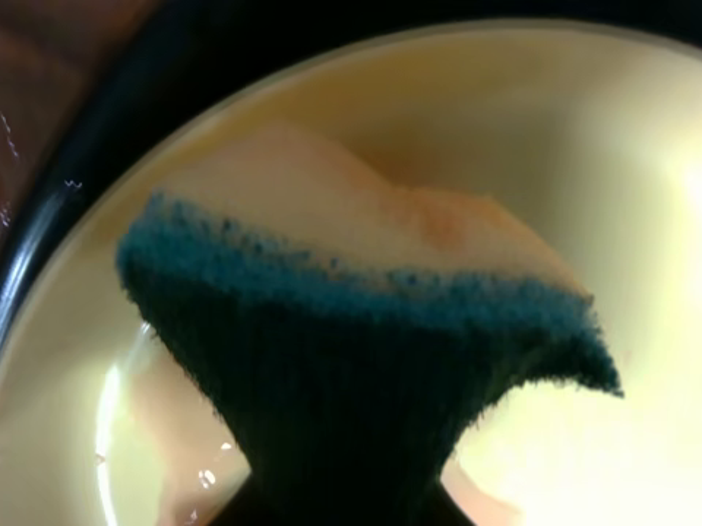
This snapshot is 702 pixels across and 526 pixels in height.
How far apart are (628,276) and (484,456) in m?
0.052

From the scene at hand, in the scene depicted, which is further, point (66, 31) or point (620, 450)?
point (620, 450)

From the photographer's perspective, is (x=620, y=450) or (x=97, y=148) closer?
(x=97, y=148)

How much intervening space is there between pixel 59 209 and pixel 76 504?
0.218 feet

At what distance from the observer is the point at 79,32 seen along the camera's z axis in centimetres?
8.4

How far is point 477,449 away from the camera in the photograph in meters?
0.112

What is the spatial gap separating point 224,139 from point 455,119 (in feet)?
0.139

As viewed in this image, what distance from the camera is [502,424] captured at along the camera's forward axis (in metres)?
0.111

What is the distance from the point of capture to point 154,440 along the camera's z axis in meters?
0.104

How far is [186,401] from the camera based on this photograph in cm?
10.1

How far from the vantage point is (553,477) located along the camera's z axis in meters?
0.115

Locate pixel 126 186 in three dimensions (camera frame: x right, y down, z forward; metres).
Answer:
(-0.041, -0.014, 0.086)

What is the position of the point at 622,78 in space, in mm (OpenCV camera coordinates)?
(50, -34, 87)

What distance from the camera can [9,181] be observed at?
0.089m

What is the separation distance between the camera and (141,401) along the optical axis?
0.101 meters

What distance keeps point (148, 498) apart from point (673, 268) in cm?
12.7

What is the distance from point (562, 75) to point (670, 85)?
22mm

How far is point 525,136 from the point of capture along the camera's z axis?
0.091 metres

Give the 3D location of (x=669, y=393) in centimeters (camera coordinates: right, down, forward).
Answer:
(7.4, 3.0, 11.0)

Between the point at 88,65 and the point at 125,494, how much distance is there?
9.2 centimetres

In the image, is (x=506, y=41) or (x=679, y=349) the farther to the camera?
(x=679, y=349)
